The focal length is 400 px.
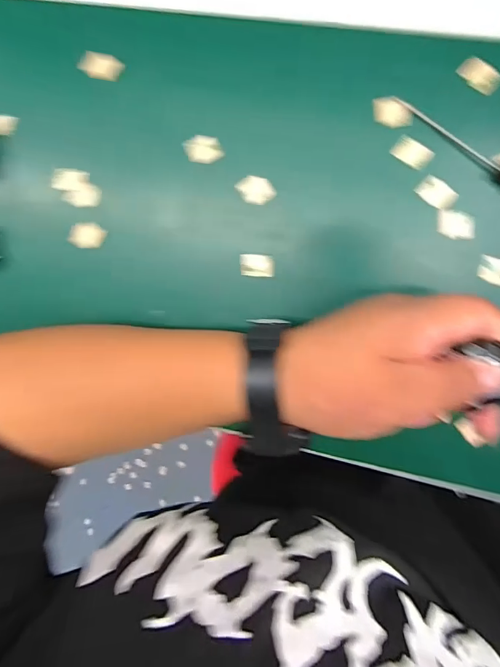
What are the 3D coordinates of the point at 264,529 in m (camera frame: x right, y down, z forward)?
(0.010, 0.115, 0.273)

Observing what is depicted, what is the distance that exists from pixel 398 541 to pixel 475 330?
312 millimetres

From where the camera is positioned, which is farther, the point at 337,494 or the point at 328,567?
the point at 337,494

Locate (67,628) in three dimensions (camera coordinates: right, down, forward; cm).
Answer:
(-7.4, 11.6, 19.0)

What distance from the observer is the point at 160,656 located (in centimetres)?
19.4

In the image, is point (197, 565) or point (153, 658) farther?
point (197, 565)

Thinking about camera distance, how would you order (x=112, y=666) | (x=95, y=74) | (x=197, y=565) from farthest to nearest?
(x=95, y=74)
(x=197, y=565)
(x=112, y=666)

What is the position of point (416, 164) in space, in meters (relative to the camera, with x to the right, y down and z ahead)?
(0.113, -0.118, 0.249)

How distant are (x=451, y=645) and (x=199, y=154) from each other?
34.3cm

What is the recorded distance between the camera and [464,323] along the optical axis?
0.20 m

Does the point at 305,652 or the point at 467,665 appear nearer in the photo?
the point at 305,652

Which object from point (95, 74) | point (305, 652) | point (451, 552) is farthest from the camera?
point (451, 552)

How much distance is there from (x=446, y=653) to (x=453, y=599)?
18.2 centimetres

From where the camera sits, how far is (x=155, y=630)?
0.20 m

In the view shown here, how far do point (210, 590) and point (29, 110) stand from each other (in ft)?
1.25

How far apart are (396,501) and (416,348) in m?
0.30

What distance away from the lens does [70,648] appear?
184 millimetres

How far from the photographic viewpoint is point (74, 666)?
0.589 feet

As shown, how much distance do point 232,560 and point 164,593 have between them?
4.0 centimetres

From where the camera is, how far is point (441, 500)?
1.396 feet

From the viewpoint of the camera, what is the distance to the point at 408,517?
1.443ft

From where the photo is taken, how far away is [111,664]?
0.19 metres

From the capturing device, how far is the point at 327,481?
477mm
